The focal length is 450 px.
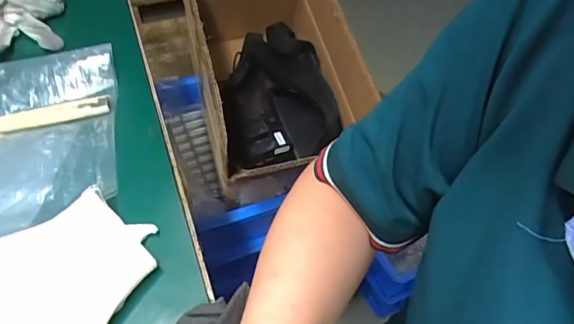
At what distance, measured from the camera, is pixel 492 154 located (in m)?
0.219

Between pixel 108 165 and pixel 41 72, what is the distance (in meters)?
0.115

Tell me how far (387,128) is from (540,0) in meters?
0.109

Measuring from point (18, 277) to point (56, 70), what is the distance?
0.190 meters

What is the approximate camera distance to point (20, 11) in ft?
1.435

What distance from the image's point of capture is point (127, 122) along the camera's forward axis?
1.242 feet

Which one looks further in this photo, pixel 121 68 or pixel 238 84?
pixel 238 84

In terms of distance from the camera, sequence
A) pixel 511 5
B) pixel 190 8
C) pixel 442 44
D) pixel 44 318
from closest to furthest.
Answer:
pixel 511 5 < pixel 442 44 < pixel 44 318 < pixel 190 8

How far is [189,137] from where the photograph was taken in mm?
692

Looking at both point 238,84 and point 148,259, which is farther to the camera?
point 238,84

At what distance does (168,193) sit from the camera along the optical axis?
0.347 m

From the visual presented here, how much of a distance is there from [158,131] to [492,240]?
268mm

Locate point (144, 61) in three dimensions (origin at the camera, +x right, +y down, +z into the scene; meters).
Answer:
(-0.131, -0.092, 0.415)

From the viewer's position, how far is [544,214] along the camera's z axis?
0.193m

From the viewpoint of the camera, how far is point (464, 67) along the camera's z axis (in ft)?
0.767

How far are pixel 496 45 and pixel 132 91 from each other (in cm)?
29.6

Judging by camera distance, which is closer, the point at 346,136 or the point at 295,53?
the point at 346,136

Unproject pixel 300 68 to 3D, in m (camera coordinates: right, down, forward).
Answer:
(0.021, -0.147, 0.714)

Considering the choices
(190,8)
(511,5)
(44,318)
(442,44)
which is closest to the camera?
(511,5)

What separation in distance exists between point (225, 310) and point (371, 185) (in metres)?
0.123

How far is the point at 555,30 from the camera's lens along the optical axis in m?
0.194

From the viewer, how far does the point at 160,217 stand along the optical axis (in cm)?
33.3

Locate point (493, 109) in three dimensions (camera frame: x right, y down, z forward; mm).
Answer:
(100, -25, 218)
